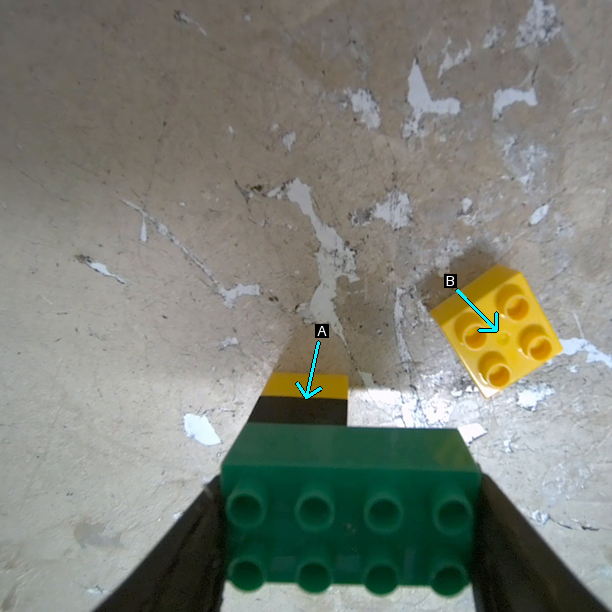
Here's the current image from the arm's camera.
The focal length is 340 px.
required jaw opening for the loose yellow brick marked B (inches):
1.2
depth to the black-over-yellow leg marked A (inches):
4.8
